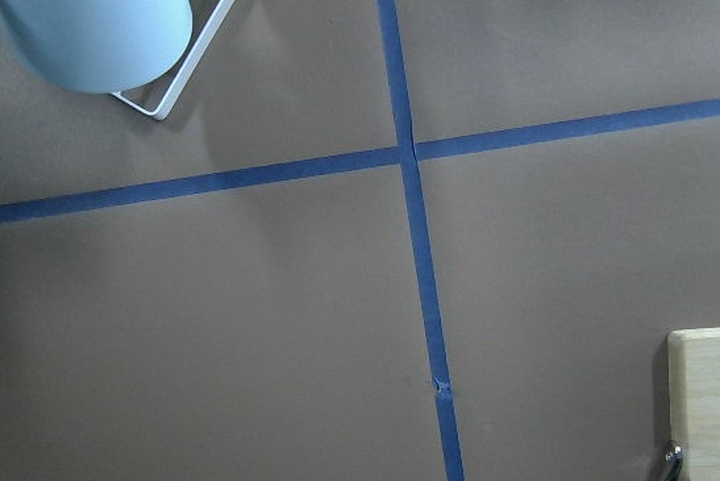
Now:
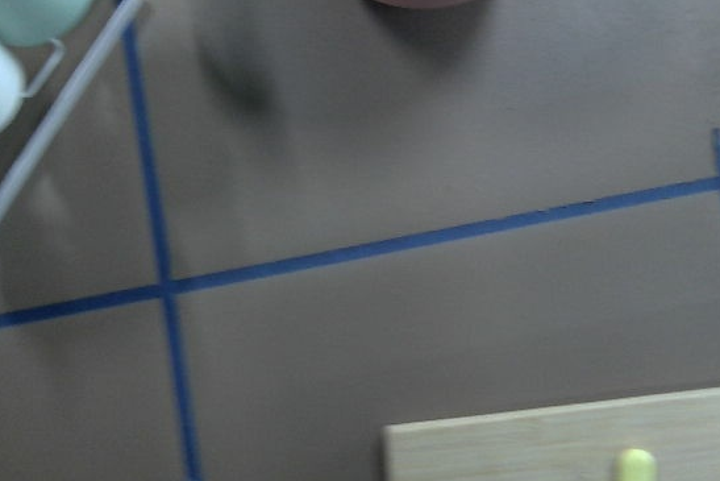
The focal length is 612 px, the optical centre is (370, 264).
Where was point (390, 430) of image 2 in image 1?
[685, 335]
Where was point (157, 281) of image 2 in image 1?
[395, 143]
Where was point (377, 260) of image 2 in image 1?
[664, 128]
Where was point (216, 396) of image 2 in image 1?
[465, 285]
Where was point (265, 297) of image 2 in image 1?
[527, 168]
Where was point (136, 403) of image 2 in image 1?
[370, 290]
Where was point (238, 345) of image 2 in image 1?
[493, 226]
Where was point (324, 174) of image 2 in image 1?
[603, 17]
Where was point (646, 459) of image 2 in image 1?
out of view
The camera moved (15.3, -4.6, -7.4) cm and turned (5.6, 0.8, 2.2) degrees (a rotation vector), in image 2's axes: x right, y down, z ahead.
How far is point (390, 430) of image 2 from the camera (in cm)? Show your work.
In image 1: (685, 335)
Lens distortion: small
Corrected for the turn = (685, 335) rotated by (-5.6, -0.8, -2.2) degrees = (683, 384)
Parallax in x = 683 − 390 = 293 px
Pixels from centre = 683 − 370 = 313 px
Depth = (focal length × move right − pixels from centre × move ahead) ÷ parallax = (612 × 15.3 − 313 × (-7.4)) ÷ 293 = (9363.6 − (-2316.2)) ÷ 293 = 11679.8 ÷ 293 = 39.9 cm
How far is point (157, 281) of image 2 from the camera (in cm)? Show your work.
In image 1: (395, 143)
Lens distortion: small
Corrected for the turn = (395, 143) rotated by (-5.6, -0.8, -2.2) degrees = (383, 204)
Parallax in x = 383 − 157 = 226 px
Pixels from centre = 383 − 370 = 13 px
Depth = (focal length × move right − pixels from centre × move ahead) ÷ parallax = (612 × 15.3 − 13 × (-7.4)) ÷ 226 = (9363.6 − (-96.2)) ÷ 226 = 9459.8 ÷ 226 = 41.9 cm
